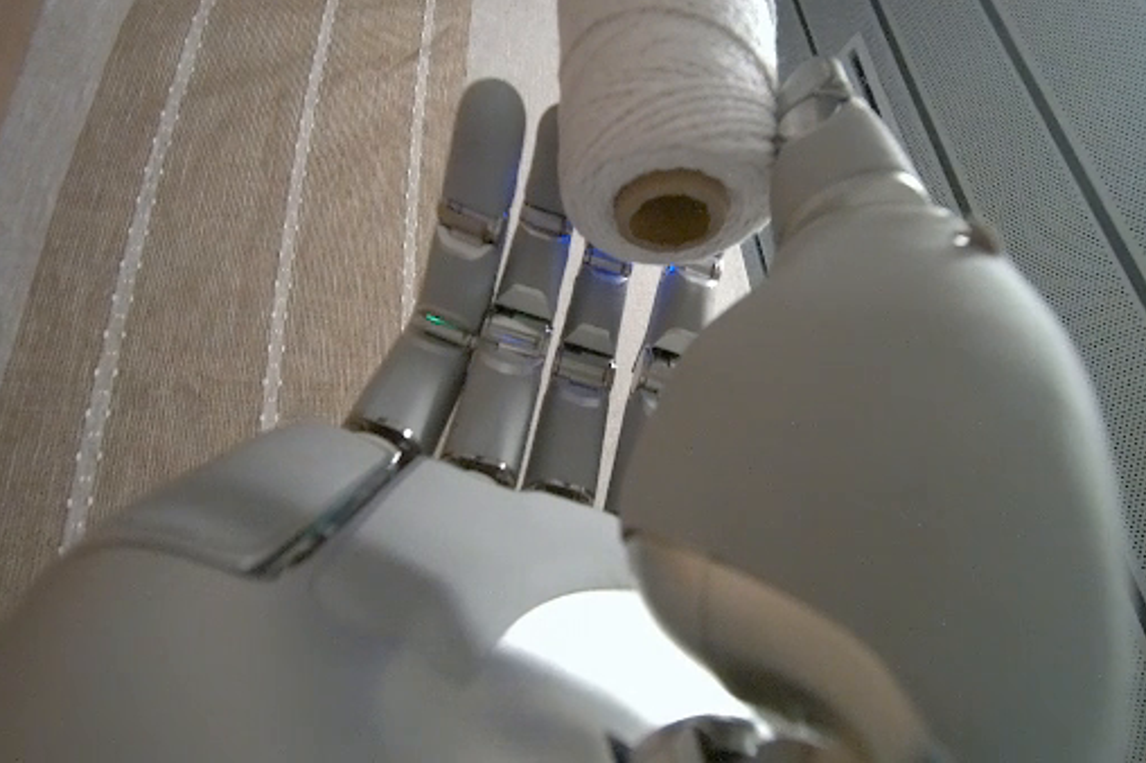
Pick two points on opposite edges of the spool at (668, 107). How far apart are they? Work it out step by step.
Actual span ~ 4.2 cm
Opposite edges: (558, 107), (777, 107)
Span in the image = 777 - 558 = 219 px
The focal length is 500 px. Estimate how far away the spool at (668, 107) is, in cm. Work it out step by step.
Depth = focal length * actual span / span in the image = 500 * 4.2 / 219 = 9.6 cm
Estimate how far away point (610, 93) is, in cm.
9.4
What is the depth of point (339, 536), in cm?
6.1
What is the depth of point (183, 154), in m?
0.462
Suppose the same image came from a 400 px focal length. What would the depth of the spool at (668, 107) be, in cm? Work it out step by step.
Depth = focal length * actual span / span in the image = 400 * 4.2 / 219 = 7.7 cm
